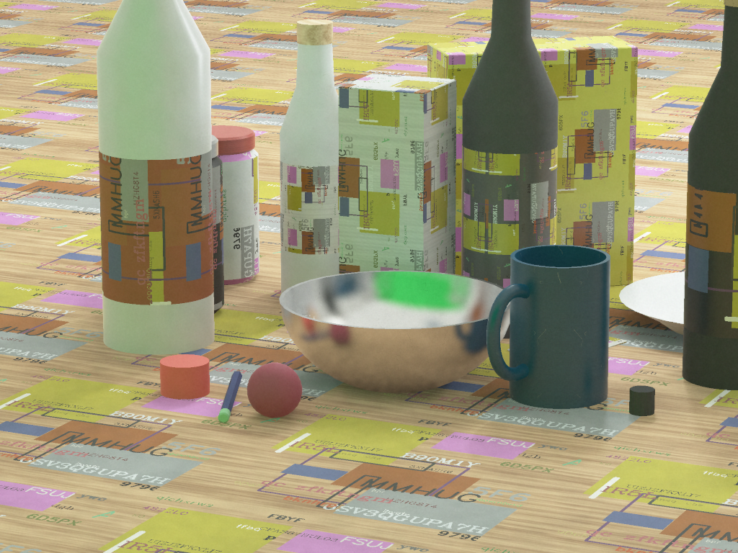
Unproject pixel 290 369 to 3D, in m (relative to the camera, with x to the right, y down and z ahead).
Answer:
(-0.056, 0.067, 2.014)

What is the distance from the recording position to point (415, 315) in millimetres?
2185

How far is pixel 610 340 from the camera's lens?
7.292 ft

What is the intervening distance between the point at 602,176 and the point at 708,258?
1.017 ft

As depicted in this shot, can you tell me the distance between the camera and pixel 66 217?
266.0 cm

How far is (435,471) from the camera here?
1901 mm

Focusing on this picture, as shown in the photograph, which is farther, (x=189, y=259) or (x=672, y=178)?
(x=672, y=178)

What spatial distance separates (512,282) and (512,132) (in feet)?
0.61

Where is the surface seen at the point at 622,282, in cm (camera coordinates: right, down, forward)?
(21.7, 0.5, 239.9)

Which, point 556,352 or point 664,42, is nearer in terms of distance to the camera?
point 556,352

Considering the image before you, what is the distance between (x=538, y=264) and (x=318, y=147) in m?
0.30

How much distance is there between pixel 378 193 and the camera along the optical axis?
7.209 feet

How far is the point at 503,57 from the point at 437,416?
0.33 m

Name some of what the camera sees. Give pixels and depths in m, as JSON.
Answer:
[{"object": "cap", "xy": [641, 400], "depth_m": 2.023}, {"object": "ball", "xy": [274, 390], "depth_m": 2.000}]

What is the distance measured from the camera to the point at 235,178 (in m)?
2.38

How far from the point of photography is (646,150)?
297.0 centimetres

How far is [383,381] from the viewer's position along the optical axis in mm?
2056

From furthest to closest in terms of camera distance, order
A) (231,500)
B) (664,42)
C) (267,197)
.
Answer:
(664,42) → (267,197) → (231,500)
